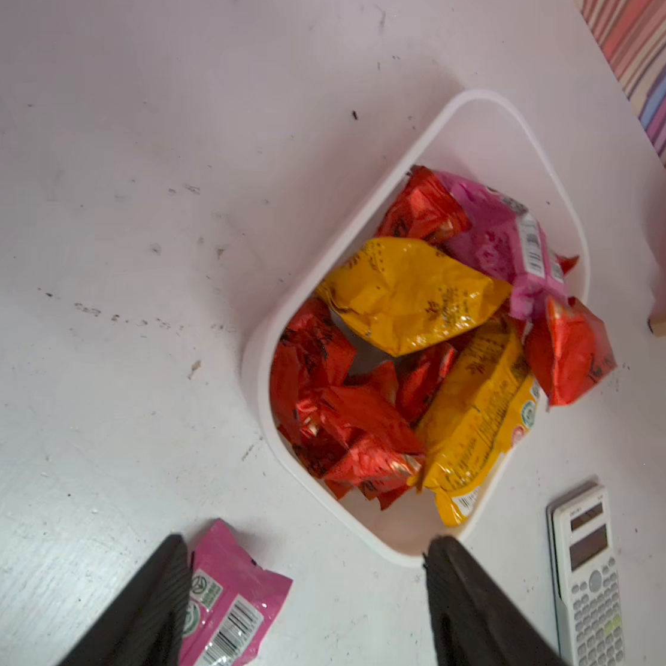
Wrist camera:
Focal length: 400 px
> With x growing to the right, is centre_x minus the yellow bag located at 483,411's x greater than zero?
no
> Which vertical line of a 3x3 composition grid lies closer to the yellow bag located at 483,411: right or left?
right
